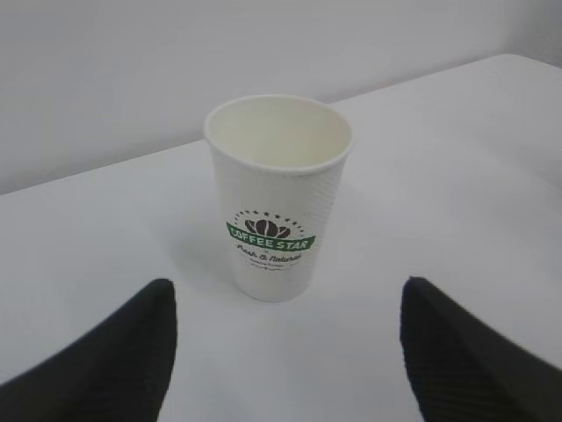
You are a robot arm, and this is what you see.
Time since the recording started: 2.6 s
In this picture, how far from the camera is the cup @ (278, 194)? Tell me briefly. The image puts the cup @ (278, 194) at a depth of 0.220m.
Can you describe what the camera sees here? A single white paper cup with a green and black coffee logo stands upright on a plain white surface. Two dark gripper fingers reach in from the bottom left and bottom right corners. The background is a plain light grey.
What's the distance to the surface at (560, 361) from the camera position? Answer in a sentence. The distance between the camera and the surface at (560, 361) comes out to 0.265m.
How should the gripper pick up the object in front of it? Grip the paper cup gently around its sides and keep it upright so that the thin wall isn't crushed.
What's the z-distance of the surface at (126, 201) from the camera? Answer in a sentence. The distance between the camera and the surface at (126, 201) comes out to 0.376m.
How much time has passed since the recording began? 2.6 seconds have passed since the recording began.
